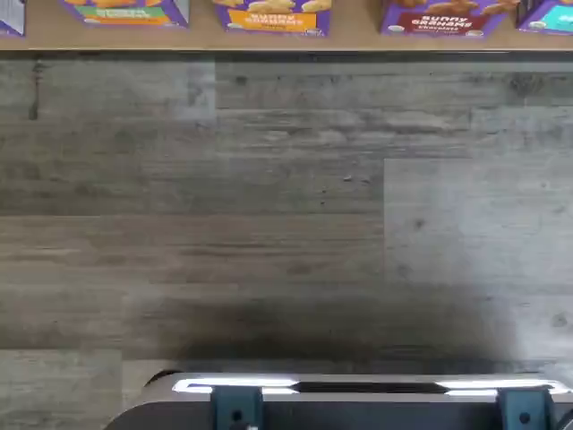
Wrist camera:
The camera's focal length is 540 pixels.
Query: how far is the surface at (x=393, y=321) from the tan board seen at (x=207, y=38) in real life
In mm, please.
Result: 475
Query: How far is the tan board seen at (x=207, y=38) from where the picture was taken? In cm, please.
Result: 72.5
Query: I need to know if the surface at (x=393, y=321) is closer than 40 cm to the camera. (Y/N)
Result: N
